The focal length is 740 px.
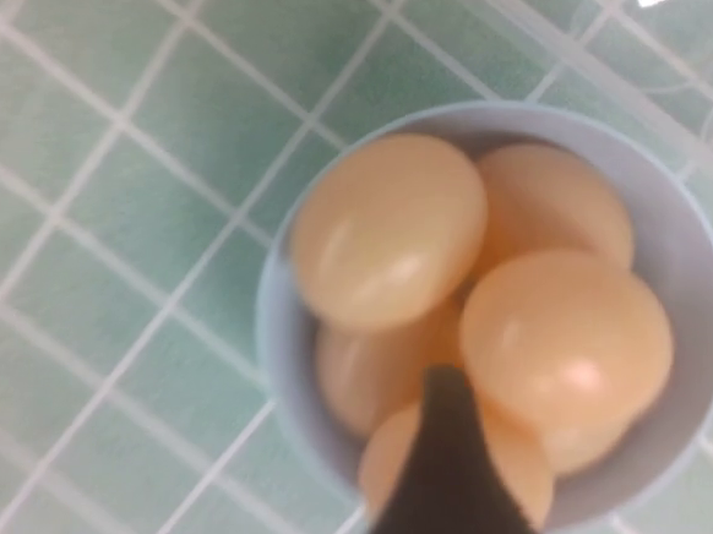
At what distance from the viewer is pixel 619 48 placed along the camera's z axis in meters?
0.22

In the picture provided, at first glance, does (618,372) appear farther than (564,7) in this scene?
No

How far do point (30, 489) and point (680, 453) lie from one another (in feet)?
0.72

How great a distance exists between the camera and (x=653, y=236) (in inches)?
7.99

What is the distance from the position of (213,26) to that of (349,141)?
0.181 ft

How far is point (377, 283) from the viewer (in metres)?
0.17

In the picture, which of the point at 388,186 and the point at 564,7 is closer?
the point at 388,186

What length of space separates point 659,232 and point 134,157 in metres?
0.16

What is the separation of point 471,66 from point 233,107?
75 mm

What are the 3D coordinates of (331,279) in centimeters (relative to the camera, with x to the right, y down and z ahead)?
(-0.6, 0.3, 17.4)

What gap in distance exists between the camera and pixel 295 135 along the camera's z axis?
236mm

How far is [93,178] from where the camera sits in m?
0.25

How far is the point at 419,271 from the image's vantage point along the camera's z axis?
172mm

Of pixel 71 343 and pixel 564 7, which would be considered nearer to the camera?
pixel 564 7

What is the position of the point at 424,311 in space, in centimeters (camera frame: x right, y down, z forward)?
(1.7, 1.1, 18.3)

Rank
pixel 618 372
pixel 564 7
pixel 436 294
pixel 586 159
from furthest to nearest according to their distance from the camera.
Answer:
1. pixel 564 7
2. pixel 586 159
3. pixel 436 294
4. pixel 618 372

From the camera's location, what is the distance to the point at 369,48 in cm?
22.8

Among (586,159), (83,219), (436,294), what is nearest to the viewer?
(436,294)

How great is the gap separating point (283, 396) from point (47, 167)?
116 mm

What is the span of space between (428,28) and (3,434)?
0.673 feet

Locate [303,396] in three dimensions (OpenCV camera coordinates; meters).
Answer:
(-0.015, 0.038, 0.214)

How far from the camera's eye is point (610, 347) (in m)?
0.16

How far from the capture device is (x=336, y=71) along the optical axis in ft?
0.76
